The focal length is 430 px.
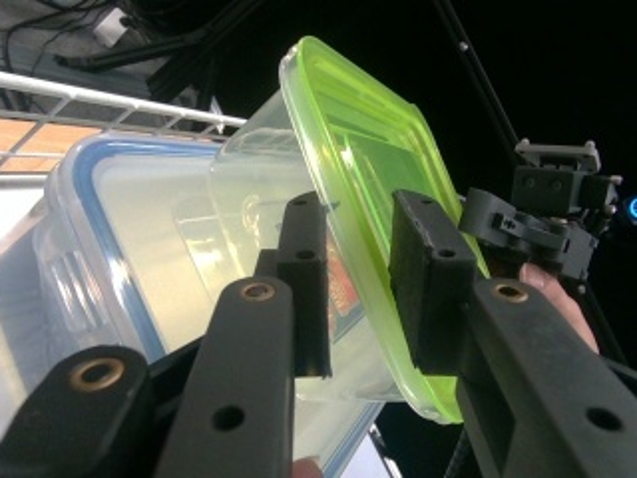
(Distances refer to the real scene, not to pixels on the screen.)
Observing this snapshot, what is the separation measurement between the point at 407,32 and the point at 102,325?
1.263 metres

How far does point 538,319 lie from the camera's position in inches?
2.39

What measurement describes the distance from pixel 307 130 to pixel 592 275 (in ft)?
4.002

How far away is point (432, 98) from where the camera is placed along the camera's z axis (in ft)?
3.841

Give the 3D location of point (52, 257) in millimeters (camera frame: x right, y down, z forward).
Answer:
(-68, 5, 112)

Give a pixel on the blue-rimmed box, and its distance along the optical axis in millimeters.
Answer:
(88, 259), 108 millimeters

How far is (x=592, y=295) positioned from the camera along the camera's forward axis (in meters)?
1.102

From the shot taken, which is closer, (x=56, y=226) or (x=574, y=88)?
(x=56, y=226)

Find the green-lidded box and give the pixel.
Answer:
(251, 214)

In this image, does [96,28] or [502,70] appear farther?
[96,28]

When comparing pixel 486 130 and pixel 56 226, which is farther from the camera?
pixel 486 130

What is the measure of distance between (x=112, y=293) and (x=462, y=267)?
0.082 meters

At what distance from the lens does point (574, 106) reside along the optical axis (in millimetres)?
1057

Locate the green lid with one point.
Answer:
[377,170]

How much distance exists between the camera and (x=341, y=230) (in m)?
0.109

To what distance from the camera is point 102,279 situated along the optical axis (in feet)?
0.351

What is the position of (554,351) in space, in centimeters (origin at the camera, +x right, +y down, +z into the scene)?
(3.0, 1.4, 5.4)

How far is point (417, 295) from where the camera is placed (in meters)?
0.082

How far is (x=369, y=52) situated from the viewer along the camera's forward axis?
4.049 feet

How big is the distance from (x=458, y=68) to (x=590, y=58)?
0.309 m
